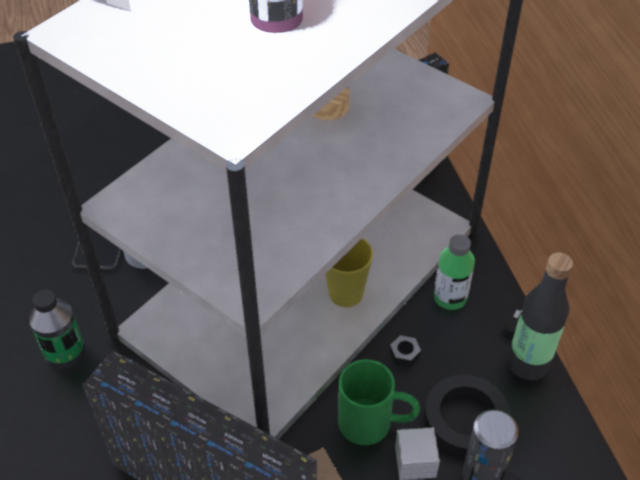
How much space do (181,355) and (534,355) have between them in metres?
0.499

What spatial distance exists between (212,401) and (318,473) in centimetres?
18.7

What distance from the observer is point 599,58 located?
140.3 centimetres

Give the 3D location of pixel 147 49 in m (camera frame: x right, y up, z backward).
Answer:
(-0.174, 0.192, -0.902)

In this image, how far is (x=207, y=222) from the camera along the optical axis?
110.3 centimetres

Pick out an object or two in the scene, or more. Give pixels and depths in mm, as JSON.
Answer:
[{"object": "bottle", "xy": [56, 330], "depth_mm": 1229}]

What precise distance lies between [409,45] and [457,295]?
1.824m

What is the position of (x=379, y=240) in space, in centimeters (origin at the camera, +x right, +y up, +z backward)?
(9.5, -0.1, -143.0)

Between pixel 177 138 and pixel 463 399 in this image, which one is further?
pixel 463 399

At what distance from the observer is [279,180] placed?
1.149 metres

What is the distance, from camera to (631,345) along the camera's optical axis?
150.4cm

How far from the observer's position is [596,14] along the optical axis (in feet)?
4.537

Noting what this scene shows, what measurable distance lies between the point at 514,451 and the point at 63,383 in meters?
0.639

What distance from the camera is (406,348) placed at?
1315 mm

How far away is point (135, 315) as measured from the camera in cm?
133.6

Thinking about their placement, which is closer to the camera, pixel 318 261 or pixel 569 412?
pixel 318 261

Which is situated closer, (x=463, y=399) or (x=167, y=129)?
(x=167, y=129)

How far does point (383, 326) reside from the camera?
134.2cm
